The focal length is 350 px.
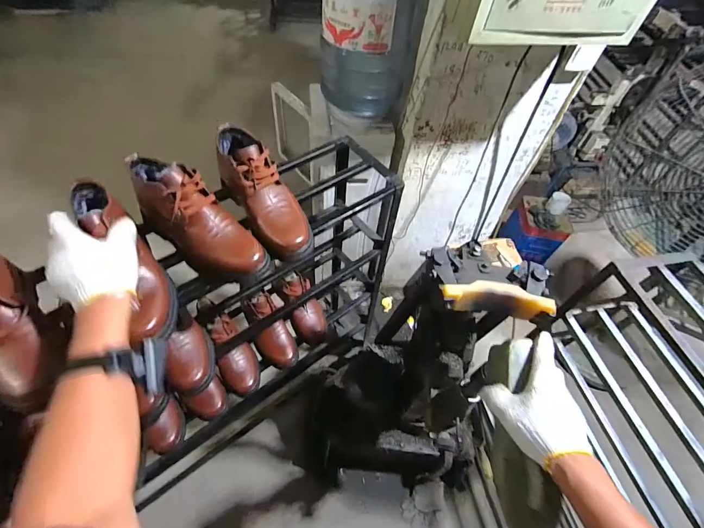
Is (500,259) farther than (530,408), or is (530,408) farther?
(500,259)

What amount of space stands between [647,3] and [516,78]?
33.7cm

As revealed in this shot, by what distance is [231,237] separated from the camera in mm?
597

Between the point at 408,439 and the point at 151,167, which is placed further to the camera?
the point at 408,439

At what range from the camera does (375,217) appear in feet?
4.67

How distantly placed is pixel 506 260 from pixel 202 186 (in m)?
1.38

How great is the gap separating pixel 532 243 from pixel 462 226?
1.999ft

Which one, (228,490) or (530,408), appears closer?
(530,408)

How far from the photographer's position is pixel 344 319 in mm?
1571

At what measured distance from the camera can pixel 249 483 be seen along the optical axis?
1.31 m

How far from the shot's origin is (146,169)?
0.63 m

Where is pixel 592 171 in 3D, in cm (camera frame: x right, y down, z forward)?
(157.6, -60.7, 229.8)

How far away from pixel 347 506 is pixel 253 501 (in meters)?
0.36

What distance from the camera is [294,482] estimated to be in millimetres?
1336

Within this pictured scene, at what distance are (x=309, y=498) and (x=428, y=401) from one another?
29.92 inches

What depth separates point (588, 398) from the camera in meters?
1.07

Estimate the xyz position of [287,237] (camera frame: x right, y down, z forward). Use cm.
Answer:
(-11.7, -4.9, 63.5)

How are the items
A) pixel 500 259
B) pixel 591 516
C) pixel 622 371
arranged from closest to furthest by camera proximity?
pixel 591 516 < pixel 622 371 < pixel 500 259

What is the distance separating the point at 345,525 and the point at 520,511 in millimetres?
1098

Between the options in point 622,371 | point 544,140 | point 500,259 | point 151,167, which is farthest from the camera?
point 500,259

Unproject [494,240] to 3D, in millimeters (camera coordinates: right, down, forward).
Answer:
(672, -112, 1659)

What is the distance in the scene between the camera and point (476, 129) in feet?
3.73

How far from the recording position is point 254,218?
0.64 meters
